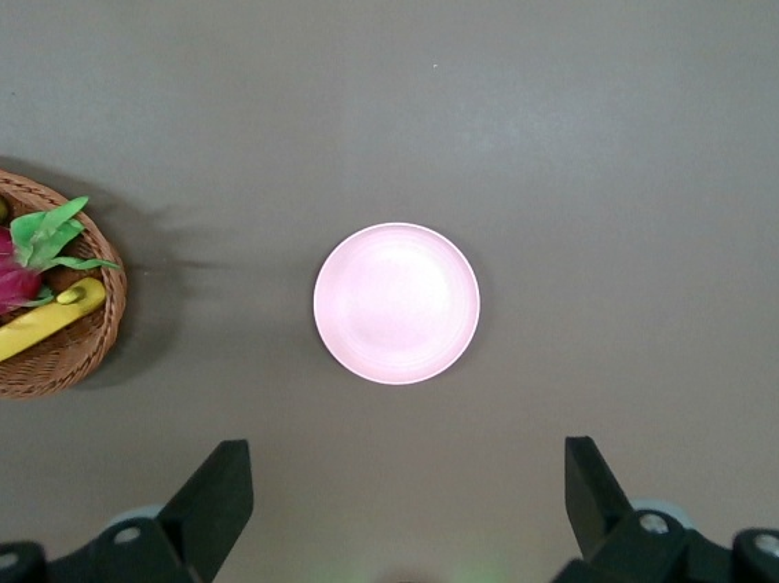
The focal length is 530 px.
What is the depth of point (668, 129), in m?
0.646
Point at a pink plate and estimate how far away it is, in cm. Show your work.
Pixel: (397, 304)
Edges: (313, 303), (479, 303)
Size in the image = 479 - 313 = 166 px
Actual size ≈ 19.9 cm
Depth = focal length × actual size / size in the image = 530 × 19.9 / 166 = 63.5 cm
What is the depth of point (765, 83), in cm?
64.4
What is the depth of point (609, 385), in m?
0.685
